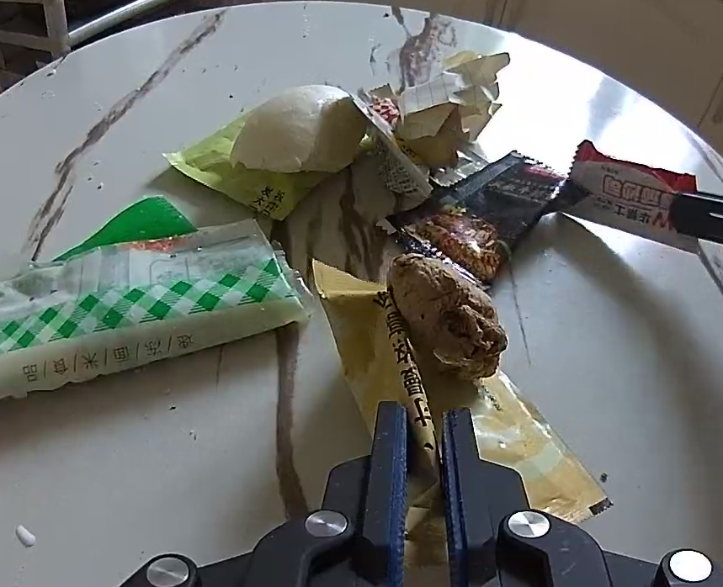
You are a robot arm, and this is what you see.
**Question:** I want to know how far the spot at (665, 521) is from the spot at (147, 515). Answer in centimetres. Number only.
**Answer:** 16.6

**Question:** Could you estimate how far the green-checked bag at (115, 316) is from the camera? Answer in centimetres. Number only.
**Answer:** 15.4

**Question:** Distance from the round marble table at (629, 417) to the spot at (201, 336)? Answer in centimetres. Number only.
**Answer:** 15.2

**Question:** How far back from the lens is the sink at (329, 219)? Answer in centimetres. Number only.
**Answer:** not visible

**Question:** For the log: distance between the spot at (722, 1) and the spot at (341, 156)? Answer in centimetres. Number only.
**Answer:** 81.5

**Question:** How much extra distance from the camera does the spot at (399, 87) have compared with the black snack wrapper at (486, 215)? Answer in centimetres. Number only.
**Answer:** 10.2

